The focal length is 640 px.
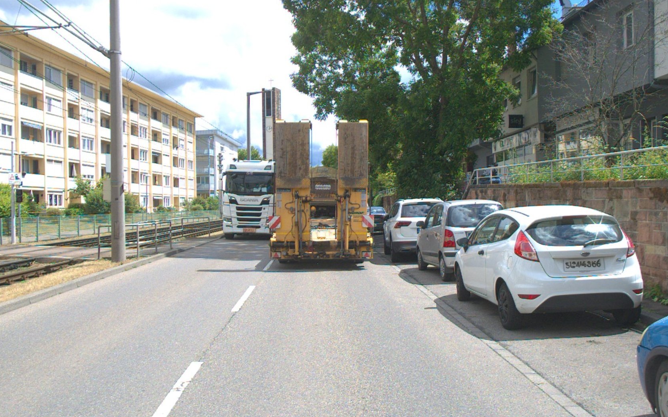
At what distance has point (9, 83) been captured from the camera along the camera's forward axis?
50.4 metres

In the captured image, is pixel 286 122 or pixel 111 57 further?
pixel 111 57

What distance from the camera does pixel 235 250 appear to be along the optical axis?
74.7ft

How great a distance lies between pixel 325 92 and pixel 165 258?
14635 millimetres

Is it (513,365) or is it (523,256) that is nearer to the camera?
(513,365)

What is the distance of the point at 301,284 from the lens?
12942mm

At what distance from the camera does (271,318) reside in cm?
891

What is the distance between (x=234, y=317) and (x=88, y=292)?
397 centimetres

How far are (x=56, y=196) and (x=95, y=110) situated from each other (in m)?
11.5

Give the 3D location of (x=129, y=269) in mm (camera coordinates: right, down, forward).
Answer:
(-4776, 1360, 15006)

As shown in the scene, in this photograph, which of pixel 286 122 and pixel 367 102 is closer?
pixel 286 122

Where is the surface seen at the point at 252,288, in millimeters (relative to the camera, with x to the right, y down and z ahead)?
(-1538, 1441, 12156)

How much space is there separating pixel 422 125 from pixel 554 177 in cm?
1185

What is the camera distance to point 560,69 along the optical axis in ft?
81.4

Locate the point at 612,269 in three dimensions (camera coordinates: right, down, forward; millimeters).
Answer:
(3272, 683, 7596)

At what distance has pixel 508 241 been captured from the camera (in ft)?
27.2

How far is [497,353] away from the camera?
6.78 meters

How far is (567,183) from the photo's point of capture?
12.3 m

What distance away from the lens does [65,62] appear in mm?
58507

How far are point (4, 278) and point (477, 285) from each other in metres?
12.1

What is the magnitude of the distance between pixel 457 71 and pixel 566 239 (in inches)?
669

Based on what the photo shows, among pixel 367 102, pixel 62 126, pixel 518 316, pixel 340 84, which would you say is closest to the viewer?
pixel 518 316

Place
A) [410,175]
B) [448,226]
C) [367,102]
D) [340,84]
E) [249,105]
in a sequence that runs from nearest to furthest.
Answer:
1. [448,226]
2. [410,175]
3. [367,102]
4. [340,84]
5. [249,105]
